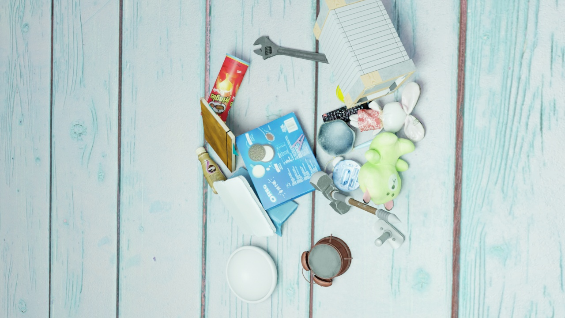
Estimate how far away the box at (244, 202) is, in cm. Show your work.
Endpoints: (227, 179), (263, 236)
True size ≈ 20.4 cm
Size in pixels = √((263 - 227)² + (236 - 179)²) = 67 px
Focal length ≈ 410 px
Depth = focal length · true size / size in pixels = 410 · 20.4 / 67 = 124.8 cm
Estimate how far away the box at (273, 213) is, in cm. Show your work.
Endpoints: (230, 175), (281, 236)
True size ≈ 24.9 cm
Size in pixels = √((281 - 230)² + (236 - 175)²) = 80 px
Depth = focal length · true size / size in pixels = 410 · 24.9 / 80 = 127.6 cm
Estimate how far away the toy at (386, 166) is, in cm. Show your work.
Endpoints: (391, 132), (367, 203)
True size ≈ 19.8 cm
Size in pixels = √((391 - 367)² + (203 - 132)²) = 75 px
Depth = focal length · true size / size in pixels = 410 · 19.8 / 75 = 108.2 cm
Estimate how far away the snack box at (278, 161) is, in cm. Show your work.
Endpoints: (264, 124), (298, 197)
True size ≈ 23.8 cm
Size in pixels = √((298 - 264)² + (197 - 124)²) = 81 px
Depth = focal length · true size / size in pixels = 410 · 23.8 / 81 = 120.5 cm
